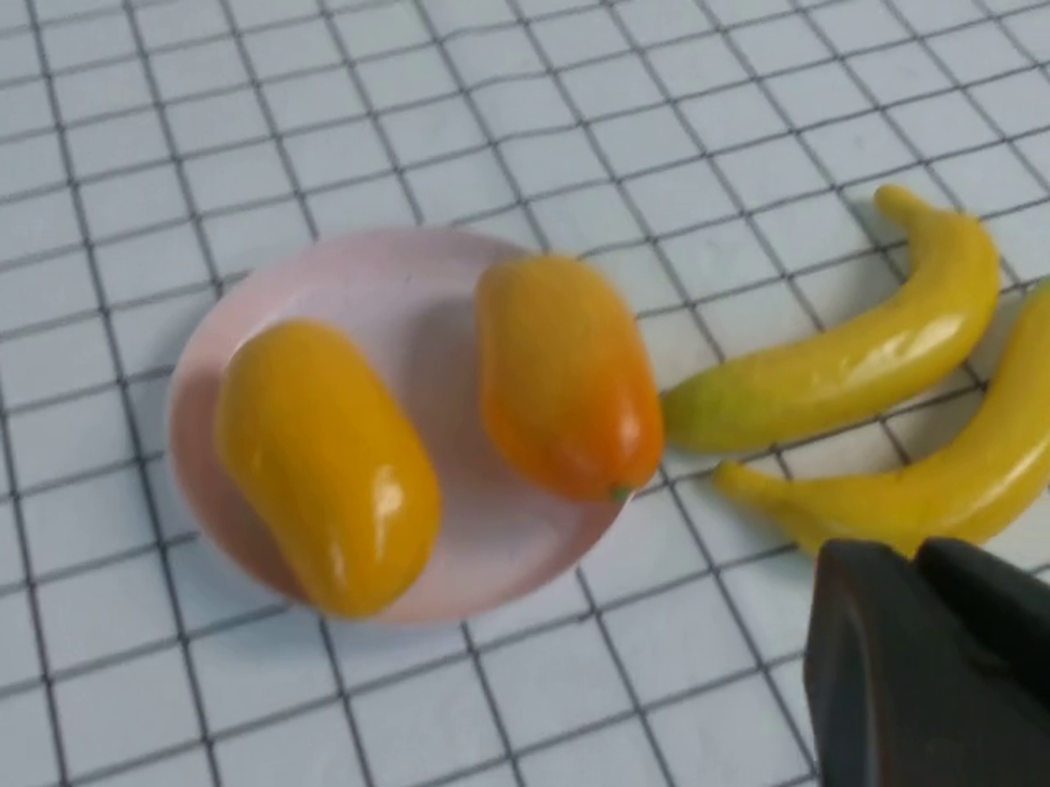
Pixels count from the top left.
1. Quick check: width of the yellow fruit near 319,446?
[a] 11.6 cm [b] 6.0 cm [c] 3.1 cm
[b]
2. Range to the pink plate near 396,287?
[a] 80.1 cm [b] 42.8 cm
[b]
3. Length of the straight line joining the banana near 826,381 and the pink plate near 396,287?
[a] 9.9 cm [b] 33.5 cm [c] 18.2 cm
[c]
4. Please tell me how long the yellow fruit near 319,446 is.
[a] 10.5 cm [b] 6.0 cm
[a]
